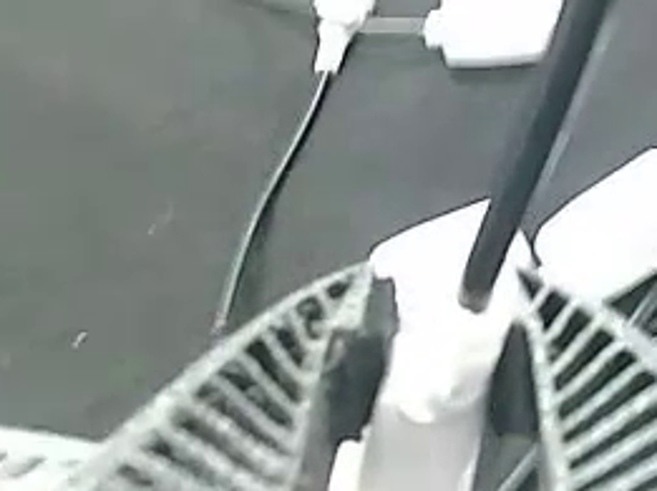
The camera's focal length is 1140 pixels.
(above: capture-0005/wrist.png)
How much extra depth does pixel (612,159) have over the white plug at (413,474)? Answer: 25.5 cm.
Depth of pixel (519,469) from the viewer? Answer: 32.7 cm.
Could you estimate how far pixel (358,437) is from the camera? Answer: 12.1 cm.
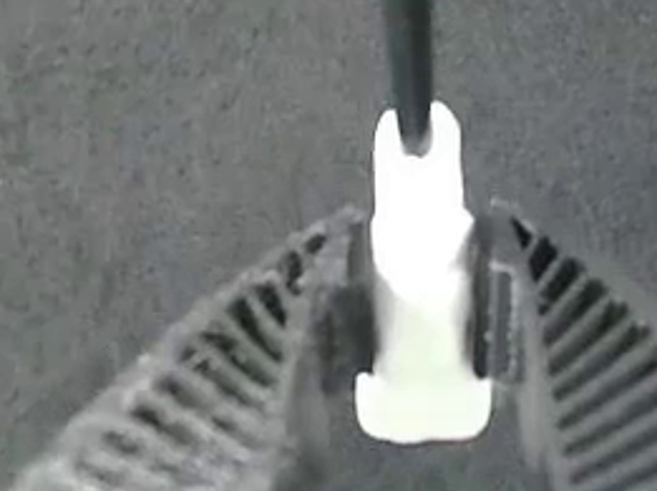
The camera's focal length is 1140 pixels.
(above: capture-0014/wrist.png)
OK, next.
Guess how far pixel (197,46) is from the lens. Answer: 22.8 cm.
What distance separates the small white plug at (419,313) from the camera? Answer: 12.8 cm.
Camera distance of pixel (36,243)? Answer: 22.8 cm.
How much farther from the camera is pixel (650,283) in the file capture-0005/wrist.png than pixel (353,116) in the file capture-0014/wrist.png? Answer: 13.2 cm.
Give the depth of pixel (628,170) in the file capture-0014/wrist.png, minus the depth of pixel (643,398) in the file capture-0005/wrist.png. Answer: 9.9 cm.
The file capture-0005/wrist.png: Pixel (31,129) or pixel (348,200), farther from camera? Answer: Pixel (31,129).
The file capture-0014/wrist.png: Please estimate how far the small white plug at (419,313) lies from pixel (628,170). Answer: 8.4 cm.
